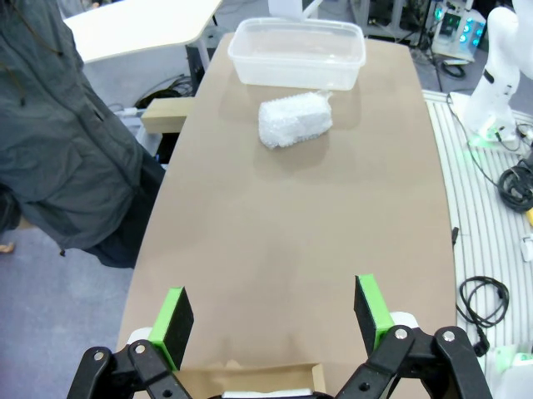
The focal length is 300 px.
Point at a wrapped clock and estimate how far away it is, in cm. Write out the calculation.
Pixel: (293, 122)
Edge pixels: (258, 128), (331, 111)
Size in pixels = √((331 - 258)² + (128 - 111)²) = 75 px
Real size ≈ 15.4 cm
Depth = focal length · real size / size in pixels = 300 · 15.4 / 75 = 61.6 cm
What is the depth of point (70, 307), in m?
1.40
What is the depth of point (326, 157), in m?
0.62
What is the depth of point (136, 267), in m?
0.53
